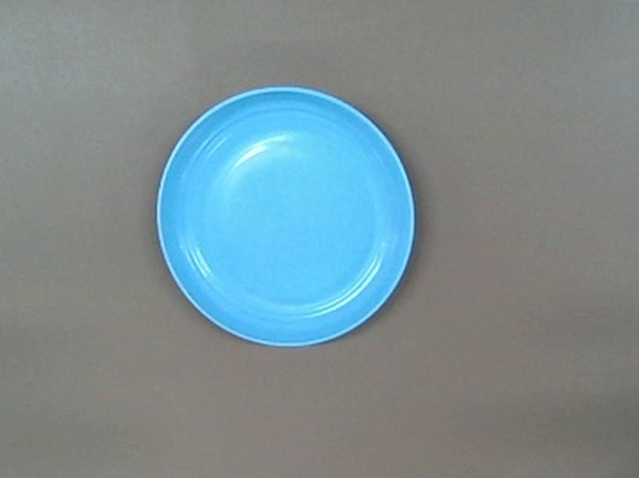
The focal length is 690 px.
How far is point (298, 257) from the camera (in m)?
0.555
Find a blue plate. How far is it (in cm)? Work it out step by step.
Pixel: (286, 206)
Edges: (285, 88), (285, 345)
Size in the image = 345 - 88 = 257 px
Physical size ~ 19.7 cm
Depth = focal length * physical size / size in the image = 690 * 19.7 / 257 = 52.9 cm
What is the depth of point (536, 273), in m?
0.559
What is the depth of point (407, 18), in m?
0.512
